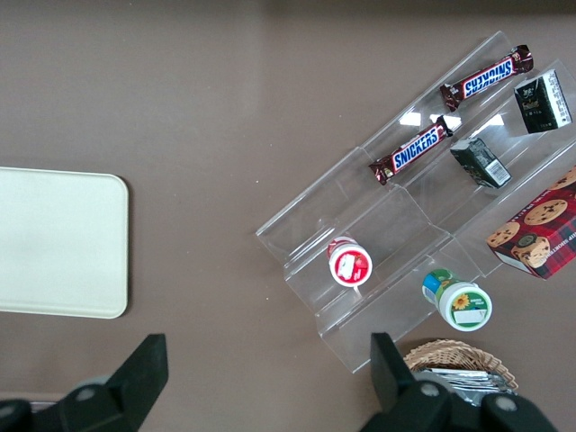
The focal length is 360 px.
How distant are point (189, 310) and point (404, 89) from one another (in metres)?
0.518

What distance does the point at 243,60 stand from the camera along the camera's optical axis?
0.575 meters

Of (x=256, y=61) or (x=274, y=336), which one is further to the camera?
(x=274, y=336)

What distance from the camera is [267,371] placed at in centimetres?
63.7

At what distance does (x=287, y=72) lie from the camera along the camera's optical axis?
1.886 feet

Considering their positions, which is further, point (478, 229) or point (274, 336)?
point (274, 336)

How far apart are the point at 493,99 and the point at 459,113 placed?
55 millimetres

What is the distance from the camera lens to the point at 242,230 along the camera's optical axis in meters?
0.608

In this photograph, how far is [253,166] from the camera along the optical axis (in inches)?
23.41

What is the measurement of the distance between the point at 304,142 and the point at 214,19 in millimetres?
240

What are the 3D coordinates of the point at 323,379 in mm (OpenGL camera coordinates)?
(53, -294, -634)

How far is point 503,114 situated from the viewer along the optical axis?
56.3cm

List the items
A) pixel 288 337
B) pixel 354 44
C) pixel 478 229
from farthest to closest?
pixel 288 337
pixel 354 44
pixel 478 229

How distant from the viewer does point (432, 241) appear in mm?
569

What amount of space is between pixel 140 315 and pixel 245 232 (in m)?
0.240

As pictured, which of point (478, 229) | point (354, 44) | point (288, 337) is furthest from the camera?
point (288, 337)

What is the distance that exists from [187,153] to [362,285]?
356mm

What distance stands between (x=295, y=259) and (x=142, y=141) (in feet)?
1.055

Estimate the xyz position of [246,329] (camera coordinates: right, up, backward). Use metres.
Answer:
(-0.083, -0.205, -0.628)

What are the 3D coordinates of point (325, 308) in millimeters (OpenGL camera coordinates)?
(52, -154, -580)

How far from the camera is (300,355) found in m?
0.630

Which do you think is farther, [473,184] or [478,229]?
[473,184]

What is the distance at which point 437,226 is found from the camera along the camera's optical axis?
0.590 metres
